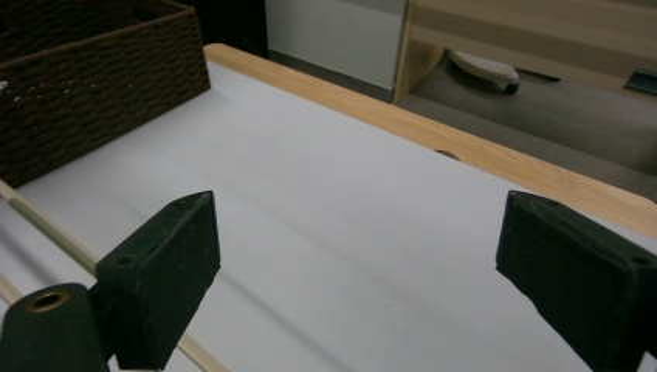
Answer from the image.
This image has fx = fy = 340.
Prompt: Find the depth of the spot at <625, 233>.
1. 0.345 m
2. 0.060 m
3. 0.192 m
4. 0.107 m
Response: 1

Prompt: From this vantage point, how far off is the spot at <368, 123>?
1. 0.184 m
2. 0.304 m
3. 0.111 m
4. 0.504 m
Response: 4

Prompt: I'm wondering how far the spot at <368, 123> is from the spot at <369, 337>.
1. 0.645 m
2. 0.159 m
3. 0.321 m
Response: 3

